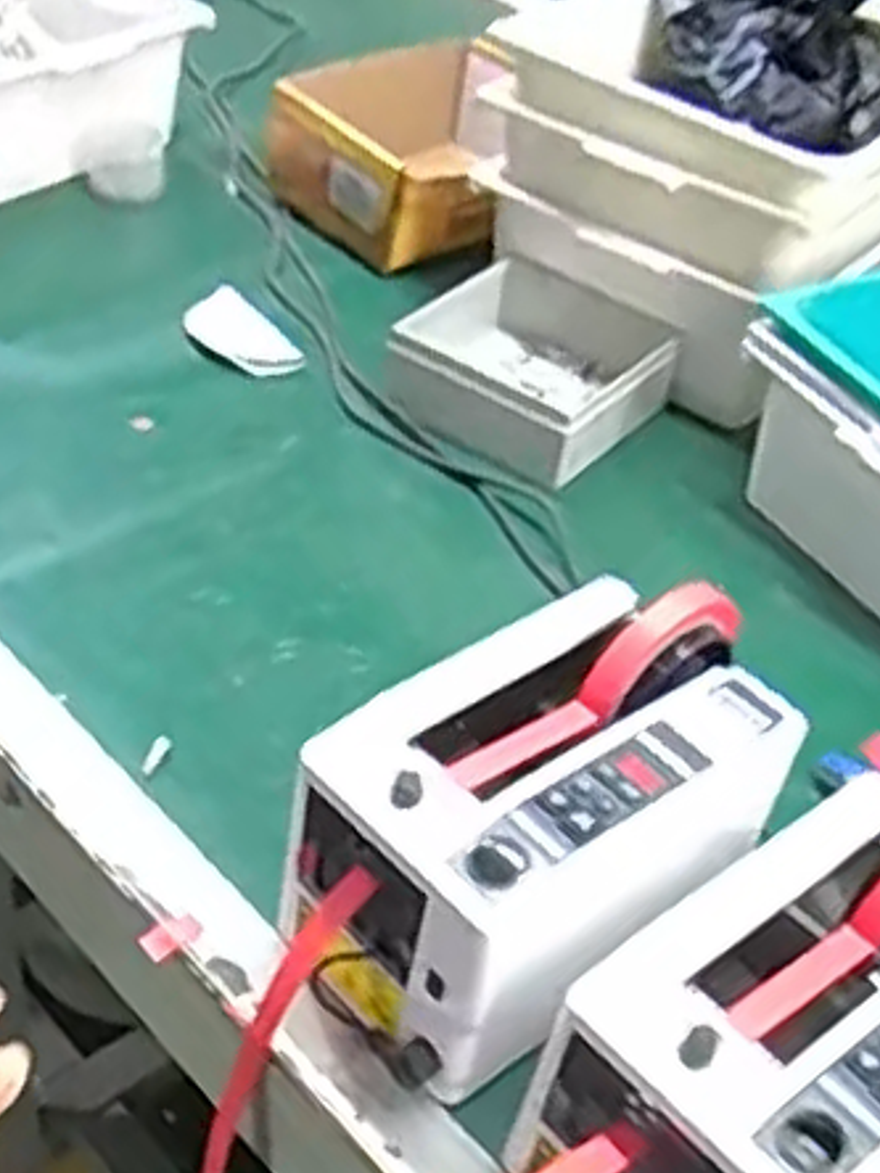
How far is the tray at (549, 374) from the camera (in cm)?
110.0
